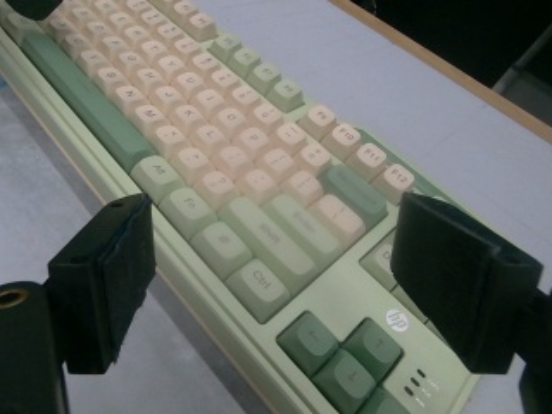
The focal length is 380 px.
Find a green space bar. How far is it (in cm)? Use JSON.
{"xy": [116, 133], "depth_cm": 18.5}
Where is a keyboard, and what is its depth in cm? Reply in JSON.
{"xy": [176, 119], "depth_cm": 20.3}
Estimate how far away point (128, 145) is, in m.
0.181
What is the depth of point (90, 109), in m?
0.191
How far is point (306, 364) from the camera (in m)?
0.139
